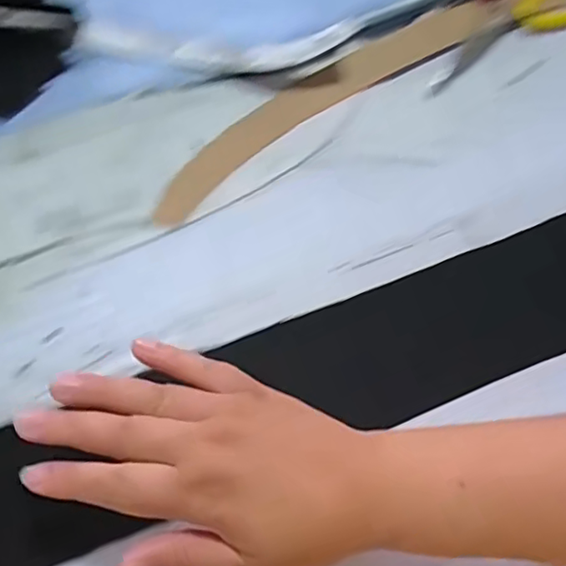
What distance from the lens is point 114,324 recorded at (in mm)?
356

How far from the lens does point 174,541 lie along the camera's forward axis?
0.258 meters

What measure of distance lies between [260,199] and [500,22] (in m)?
0.213

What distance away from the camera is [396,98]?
41.7 cm

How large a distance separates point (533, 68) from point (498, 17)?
0.139ft

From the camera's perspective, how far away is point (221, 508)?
255 millimetres

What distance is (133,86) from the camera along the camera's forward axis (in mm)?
395

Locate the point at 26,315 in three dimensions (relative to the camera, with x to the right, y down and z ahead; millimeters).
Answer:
(-149, 19, 354)

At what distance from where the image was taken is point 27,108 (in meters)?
0.384

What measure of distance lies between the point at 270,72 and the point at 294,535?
282mm

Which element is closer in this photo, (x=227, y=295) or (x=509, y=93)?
(x=227, y=295)

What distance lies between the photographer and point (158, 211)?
1.255ft

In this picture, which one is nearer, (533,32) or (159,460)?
(159,460)

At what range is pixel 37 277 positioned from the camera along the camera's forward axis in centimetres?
36.1

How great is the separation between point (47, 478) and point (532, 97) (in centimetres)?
38.5

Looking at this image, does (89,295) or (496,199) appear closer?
(89,295)

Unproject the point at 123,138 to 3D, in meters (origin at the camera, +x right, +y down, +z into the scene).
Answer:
(-0.100, -0.091, 0.388)

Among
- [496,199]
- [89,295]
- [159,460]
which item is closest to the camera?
[159,460]

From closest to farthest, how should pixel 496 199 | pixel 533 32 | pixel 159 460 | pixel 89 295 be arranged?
1. pixel 159 460
2. pixel 89 295
3. pixel 496 199
4. pixel 533 32

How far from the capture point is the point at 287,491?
0.259 metres

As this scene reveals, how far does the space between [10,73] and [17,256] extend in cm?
11.9

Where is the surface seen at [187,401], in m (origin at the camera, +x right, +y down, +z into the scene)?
(-0.044, 0.055, 0.282)

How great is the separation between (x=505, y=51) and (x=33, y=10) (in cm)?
32.0
